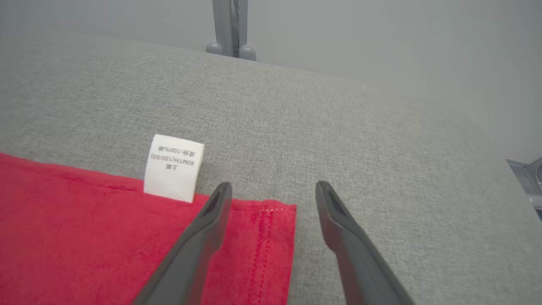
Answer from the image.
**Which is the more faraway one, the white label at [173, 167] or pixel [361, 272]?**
The white label at [173, 167]

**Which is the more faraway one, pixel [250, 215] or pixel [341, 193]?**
Pixel [341, 193]

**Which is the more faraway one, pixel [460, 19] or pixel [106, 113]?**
Pixel [460, 19]

